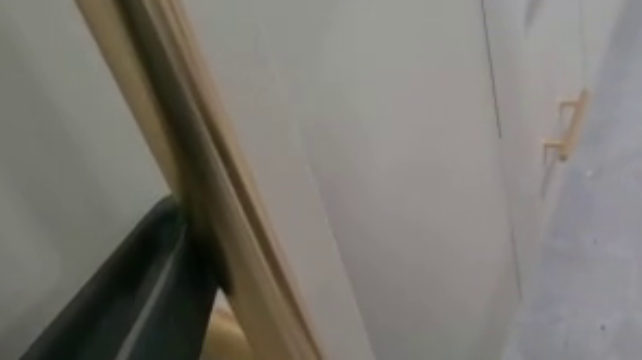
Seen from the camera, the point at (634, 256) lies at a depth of 92.0 centimetres.
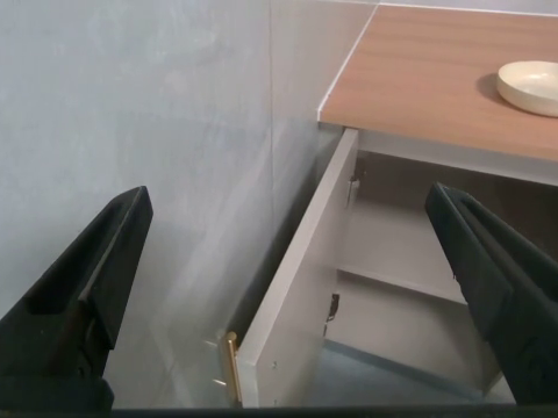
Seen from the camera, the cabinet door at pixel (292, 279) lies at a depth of 31.5 centimetres.
